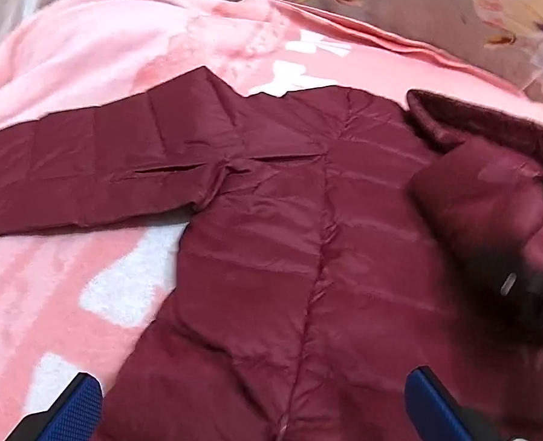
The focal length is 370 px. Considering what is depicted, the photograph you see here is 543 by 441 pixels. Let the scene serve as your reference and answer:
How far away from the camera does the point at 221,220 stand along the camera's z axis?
23.0 cm

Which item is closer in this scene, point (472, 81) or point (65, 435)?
point (65, 435)

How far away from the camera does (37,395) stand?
0.141 metres

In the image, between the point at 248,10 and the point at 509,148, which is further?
the point at 248,10

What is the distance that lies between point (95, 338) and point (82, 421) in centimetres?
9.4

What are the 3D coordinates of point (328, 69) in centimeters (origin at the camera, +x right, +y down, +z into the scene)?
(7.9, -20.8, 47.8)

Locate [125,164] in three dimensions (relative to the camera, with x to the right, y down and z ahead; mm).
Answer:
(-112, -46, 271)

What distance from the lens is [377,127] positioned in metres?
0.351

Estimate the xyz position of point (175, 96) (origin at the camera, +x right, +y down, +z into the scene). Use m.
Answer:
(-0.085, -0.115, 0.319)

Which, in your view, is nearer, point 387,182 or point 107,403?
point 107,403

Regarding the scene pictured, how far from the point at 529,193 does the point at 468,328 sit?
91 millimetres

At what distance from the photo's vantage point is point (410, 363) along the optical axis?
0.536 feet

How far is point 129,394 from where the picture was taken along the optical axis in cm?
13.9

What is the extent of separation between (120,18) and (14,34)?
17.8 centimetres

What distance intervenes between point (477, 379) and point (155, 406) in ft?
0.522

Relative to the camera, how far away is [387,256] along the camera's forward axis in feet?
0.725

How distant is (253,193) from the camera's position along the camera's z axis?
249 millimetres

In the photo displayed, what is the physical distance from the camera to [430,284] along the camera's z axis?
20.7 cm

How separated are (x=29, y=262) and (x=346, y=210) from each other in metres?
0.216

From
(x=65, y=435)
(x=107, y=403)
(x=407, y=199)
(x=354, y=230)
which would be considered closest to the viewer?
(x=65, y=435)

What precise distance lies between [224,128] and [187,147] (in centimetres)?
3.5

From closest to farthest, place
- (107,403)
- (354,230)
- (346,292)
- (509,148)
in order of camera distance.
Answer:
(107,403), (346,292), (354,230), (509,148)

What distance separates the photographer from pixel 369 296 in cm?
19.5
